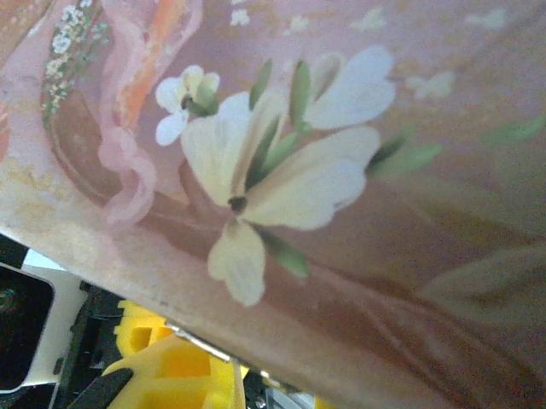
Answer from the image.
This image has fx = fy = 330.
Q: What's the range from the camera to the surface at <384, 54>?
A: 7.0 centimetres
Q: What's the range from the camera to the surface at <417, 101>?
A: 6.6 centimetres
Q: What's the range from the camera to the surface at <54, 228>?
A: 8.6 centimetres
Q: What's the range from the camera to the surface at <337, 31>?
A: 7.4 centimetres
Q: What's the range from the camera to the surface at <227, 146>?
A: 7.7 centimetres
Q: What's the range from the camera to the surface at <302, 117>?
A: 7.3 centimetres
